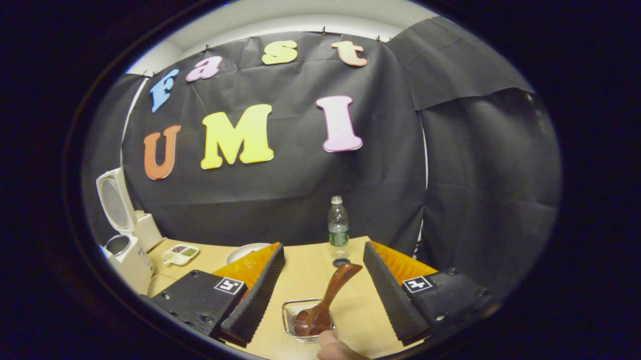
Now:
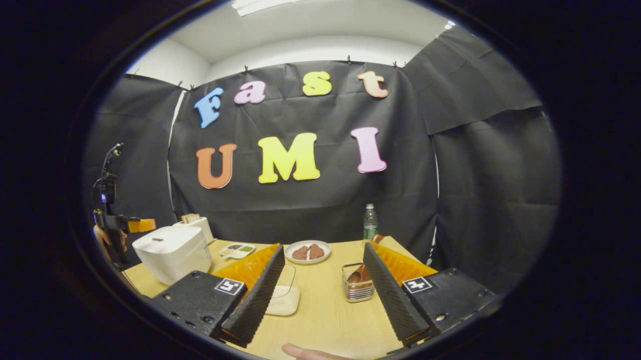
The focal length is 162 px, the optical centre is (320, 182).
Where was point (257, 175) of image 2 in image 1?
[199, 160]
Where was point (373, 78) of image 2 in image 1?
[349, 47]
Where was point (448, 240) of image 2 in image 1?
[438, 239]
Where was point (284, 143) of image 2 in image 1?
[231, 119]
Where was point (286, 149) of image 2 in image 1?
[233, 125]
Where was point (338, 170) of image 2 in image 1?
[298, 149]
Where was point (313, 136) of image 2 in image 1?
[268, 107]
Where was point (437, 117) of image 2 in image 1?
[427, 90]
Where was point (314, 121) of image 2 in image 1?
[271, 91]
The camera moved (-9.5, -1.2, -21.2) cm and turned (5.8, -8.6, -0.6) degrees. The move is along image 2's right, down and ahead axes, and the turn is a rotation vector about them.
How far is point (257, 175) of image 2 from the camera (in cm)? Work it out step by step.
Match in image 1: (199, 160)
Lens distortion: too large to triangulate
Depth ≈ 87.3 cm
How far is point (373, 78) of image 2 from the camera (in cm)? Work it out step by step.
Match in image 1: (349, 47)
Lens distortion: too large to triangulate
Depth ≈ 89.3 cm
